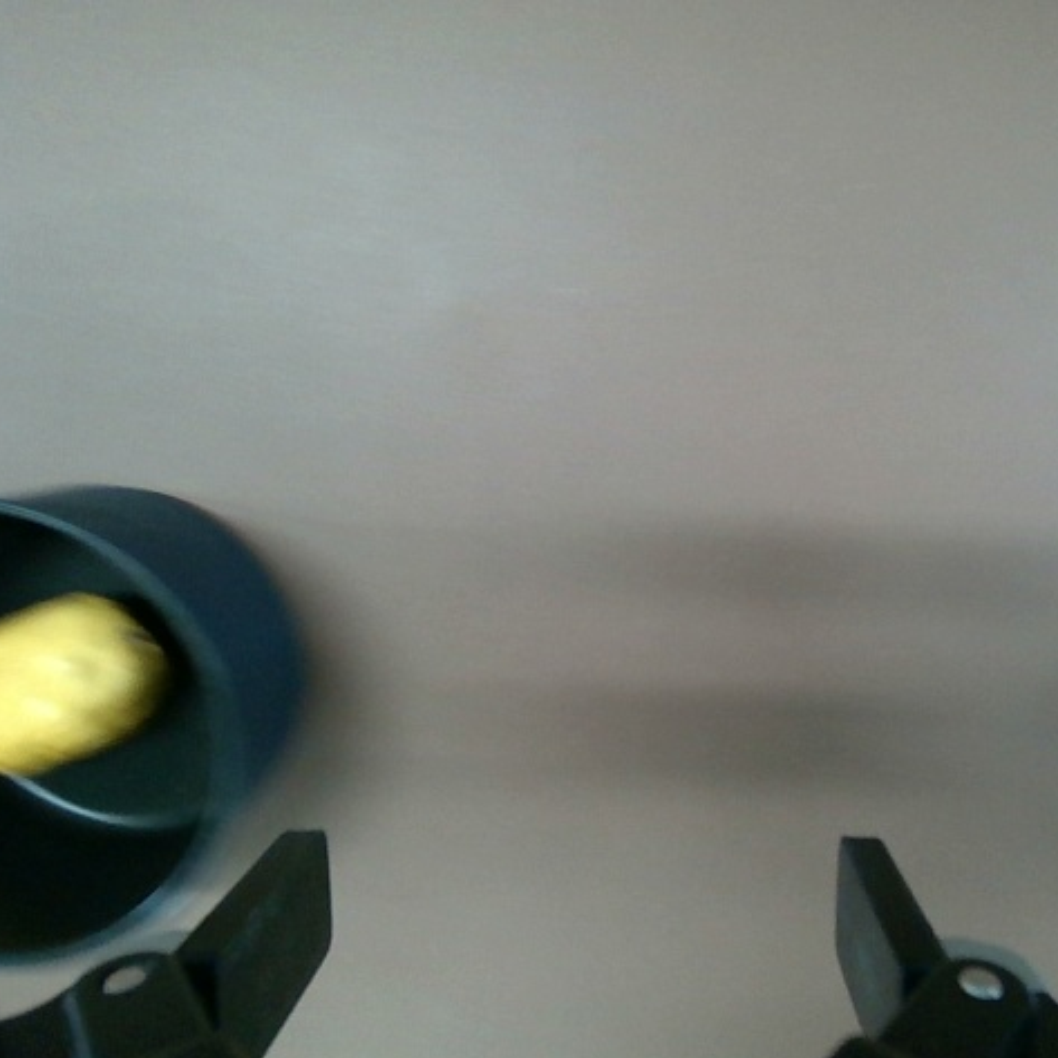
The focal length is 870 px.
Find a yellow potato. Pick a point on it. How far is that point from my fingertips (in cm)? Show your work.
Where the fingertips would meet: at (592, 855), depth ≈ 16.4 cm
Yellow potato: at (50, 683), depth ≈ 32.8 cm
Forward = object depth - fingertip depth = 32.8 - 16.4 = 16.4 cm
Right of the fingertips ≈ -21.8 cm
Down from the fingertips ≈ -0.5 cm
Total distance = √(forward² + right² + down²) = √(16.4² + (-21.8)² + (-0.5)²) = 27.3 cm
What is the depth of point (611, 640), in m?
0.380
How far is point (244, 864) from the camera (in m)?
0.397
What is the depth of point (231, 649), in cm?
31.4
